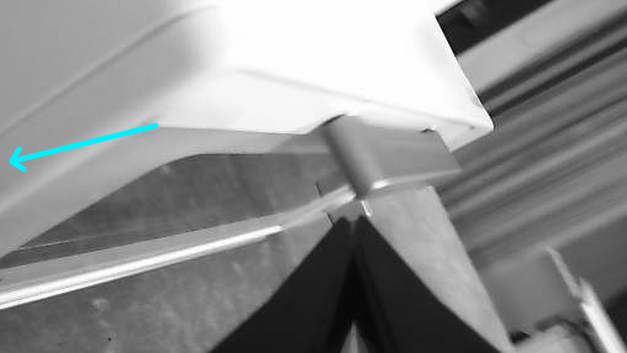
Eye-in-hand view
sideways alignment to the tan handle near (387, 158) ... Right by 11 mm
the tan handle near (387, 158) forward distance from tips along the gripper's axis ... 75 mm
